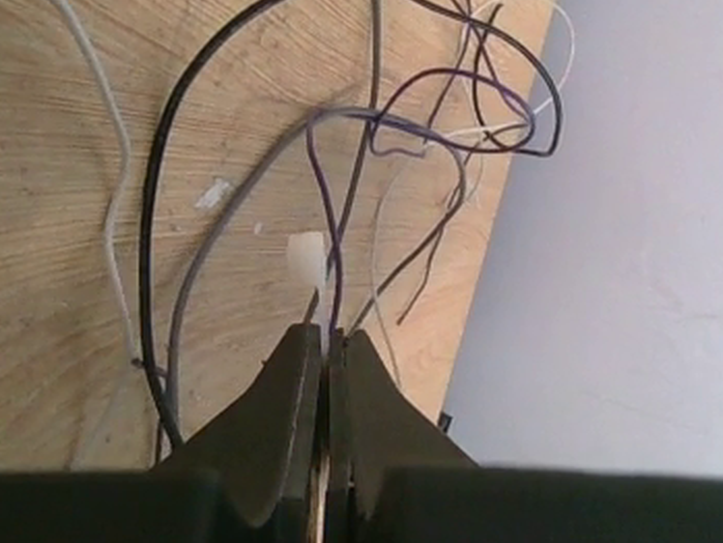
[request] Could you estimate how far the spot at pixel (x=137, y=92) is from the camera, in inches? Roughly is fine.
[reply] Close to 7 in.
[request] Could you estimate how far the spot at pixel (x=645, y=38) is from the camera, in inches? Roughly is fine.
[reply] Close to 28 in.
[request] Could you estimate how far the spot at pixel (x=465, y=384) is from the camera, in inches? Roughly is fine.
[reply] Close to 32 in.
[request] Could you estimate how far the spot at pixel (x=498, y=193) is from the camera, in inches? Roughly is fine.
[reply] Close to 27 in.
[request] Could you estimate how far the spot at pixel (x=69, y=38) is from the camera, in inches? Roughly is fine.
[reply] Close to 6 in.
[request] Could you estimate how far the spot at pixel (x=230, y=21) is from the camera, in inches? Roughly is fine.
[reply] Close to 8 in.
